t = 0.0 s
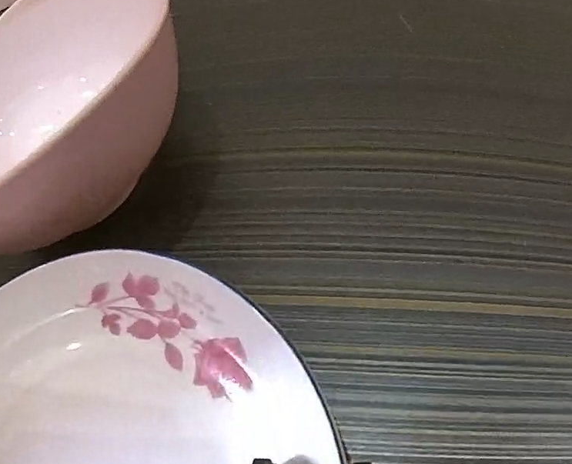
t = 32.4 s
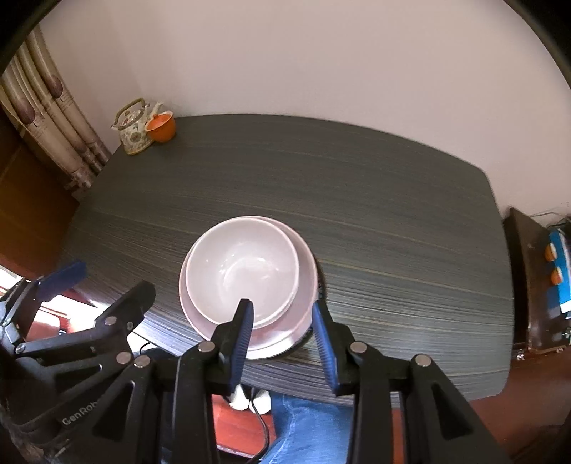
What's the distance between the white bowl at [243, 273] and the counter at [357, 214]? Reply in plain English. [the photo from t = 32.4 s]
The white bowl at [243, 273] and the counter at [357, 214] are 23.0 cm apart.
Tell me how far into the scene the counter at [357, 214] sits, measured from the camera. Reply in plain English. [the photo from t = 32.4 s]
Looking through the camera, the counter at [357, 214] is about 37.1 cm away.
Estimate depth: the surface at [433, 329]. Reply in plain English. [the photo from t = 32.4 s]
The image puts the surface at [433, 329] at a depth of 28.0 cm.
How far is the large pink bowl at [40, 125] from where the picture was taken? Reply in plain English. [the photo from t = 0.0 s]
The large pink bowl at [40, 125] is at a depth of 24.6 cm.
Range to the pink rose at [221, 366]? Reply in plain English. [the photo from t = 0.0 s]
The camera depth at the pink rose at [221, 366] is 11.9 cm.
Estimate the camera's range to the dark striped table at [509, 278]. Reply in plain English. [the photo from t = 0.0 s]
From the lens, the dark striped table at [509, 278] is about 16.3 cm away.
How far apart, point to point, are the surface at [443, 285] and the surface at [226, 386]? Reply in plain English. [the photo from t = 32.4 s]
Straight-line distance, the surface at [443, 285] to the surface at [226, 386]: 38.7 cm.
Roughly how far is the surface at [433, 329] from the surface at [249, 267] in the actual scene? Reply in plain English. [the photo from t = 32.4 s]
The actual distance between the surface at [433, 329] and the surface at [249, 267] is close to 30.5 cm.
